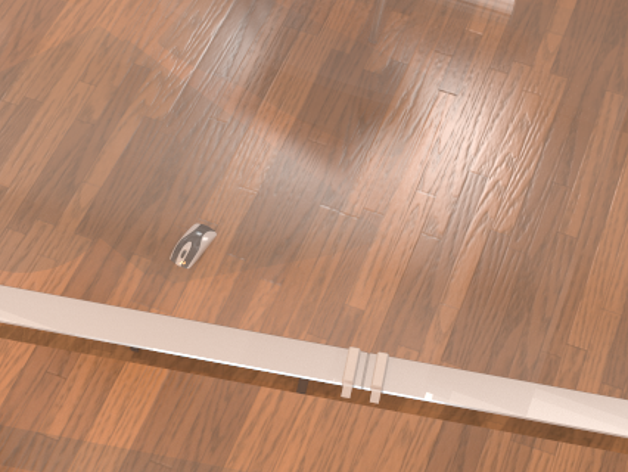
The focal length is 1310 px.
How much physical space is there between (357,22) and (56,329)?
70 cm

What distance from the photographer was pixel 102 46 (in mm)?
2045

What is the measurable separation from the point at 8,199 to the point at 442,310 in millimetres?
638

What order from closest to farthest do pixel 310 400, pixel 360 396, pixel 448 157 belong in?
1. pixel 360 396
2. pixel 448 157
3. pixel 310 400

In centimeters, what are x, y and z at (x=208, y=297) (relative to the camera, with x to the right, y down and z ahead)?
(-14, 8, 180)

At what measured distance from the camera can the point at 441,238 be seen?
186 centimetres

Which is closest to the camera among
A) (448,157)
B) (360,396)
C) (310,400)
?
(360,396)

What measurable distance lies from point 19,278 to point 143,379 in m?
0.79

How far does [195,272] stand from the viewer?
1.82 metres

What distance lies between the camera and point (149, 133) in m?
1.95

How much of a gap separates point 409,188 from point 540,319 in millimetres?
279

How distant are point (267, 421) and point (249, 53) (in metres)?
0.80

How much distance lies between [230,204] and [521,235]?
419 mm

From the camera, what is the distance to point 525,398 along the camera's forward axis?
1.72 m

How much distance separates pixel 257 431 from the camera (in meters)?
2.51

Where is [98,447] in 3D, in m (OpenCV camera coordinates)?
(-0.41, 0.40, 2.48)

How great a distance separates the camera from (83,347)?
179 cm

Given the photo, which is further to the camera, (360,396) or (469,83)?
(469,83)

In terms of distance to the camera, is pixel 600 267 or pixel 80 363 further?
pixel 80 363

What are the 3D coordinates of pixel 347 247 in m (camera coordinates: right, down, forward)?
(0.05, 0.02, 1.85)

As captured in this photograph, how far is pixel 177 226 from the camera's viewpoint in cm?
186

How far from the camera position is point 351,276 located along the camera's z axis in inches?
71.7
